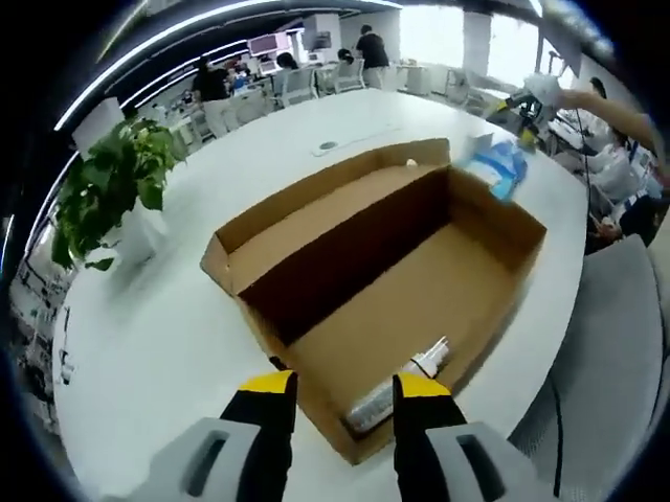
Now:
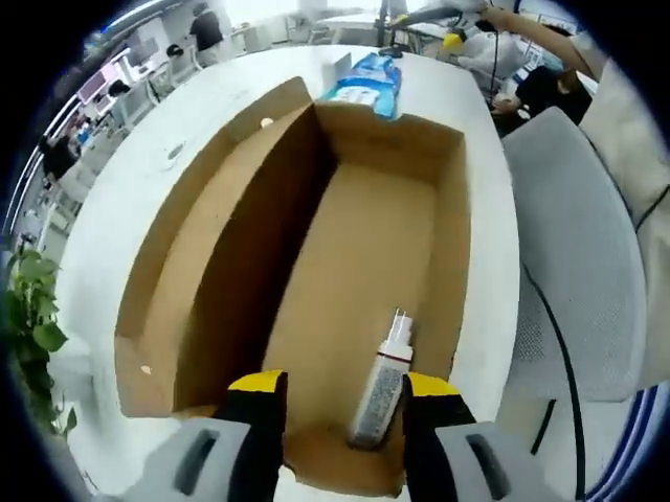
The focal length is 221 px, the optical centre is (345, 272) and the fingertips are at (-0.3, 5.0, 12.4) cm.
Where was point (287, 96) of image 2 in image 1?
[432, 150]
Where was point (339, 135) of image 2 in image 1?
[458, 199]
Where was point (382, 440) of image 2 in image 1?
[370, 430]
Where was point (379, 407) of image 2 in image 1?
[385, 401]
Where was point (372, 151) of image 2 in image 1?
[477, 222]
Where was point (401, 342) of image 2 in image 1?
[433, 361]
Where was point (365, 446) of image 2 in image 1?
[354, 428]
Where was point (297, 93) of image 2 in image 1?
[441, 151]
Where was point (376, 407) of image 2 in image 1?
[382, 399]
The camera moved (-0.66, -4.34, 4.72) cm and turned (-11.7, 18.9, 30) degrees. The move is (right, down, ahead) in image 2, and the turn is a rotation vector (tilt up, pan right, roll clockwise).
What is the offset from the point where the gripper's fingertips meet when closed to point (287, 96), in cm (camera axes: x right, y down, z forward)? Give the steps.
Same point in image 1: (432, 150)
Lens distortion: too large to triangulate
Depth ~ 17.2 cm
Right of the camera ~ -6.2 cm
Down from the camera ~ -18.5 cm
From the fingertips = (right, down, depth) - fingertips = (-6.2, -18.5, 17.2) - (-0.3, 5.0, 12.4) = (-5.9, -23.5, 4.8) cm
Would closing now pinch that exact spot? no
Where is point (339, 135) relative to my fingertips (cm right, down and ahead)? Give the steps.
Same point in image 1: (458, 199)
Lens distortion: too large to triangulate
Depth ~ 20.2 cm
Right of the camera ~ -0.6 cm
Down from the camera ~ -14.5 cm
From the fingertips = (right, down, depth) - fingertips = (-0.6, -14.5, 20.2) - (-0.3, 5.0, 12.4) = (-0.3, -19.5, 7.8) cm
Would closing now pinch that exact spot? no
